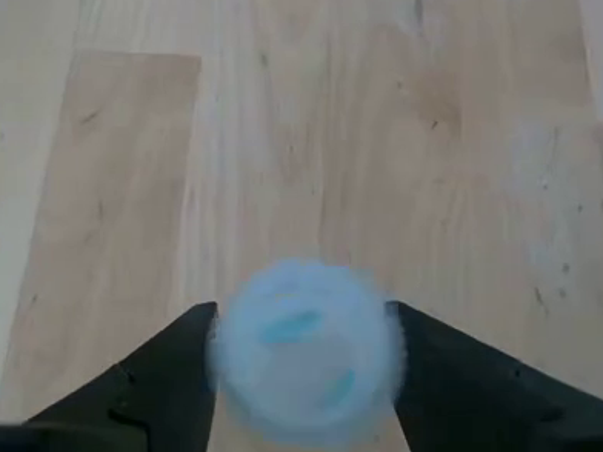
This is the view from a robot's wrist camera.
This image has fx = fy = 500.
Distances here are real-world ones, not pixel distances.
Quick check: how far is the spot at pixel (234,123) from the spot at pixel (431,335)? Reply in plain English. Roughly 0.109 m in a straight line.
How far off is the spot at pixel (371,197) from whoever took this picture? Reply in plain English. About 0.166 m from the camera.
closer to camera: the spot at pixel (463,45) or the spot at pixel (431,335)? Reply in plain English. The spot at pixel (431,335) is the nearer one.
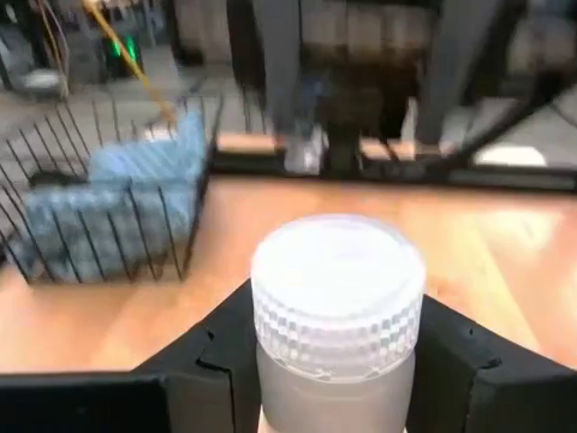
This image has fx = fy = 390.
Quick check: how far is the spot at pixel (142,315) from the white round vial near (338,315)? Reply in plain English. Roughly 0.337 m in a straight line.
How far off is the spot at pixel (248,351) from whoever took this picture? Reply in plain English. About 0.071 m from the camera.
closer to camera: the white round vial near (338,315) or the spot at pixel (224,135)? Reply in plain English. The white round vial near (338,315) is the nearer one.
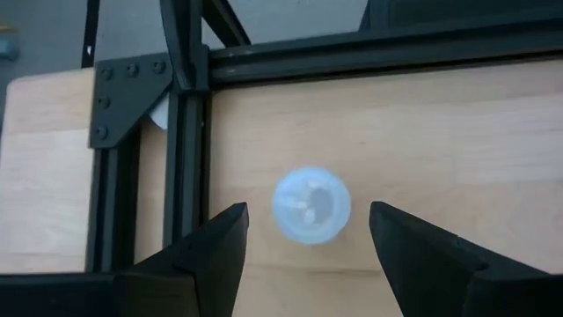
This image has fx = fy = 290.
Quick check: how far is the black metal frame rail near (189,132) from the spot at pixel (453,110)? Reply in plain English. Roughly 0.158 m in a straight line.
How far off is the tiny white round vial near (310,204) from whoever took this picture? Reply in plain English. About 0.121 m from the camera.
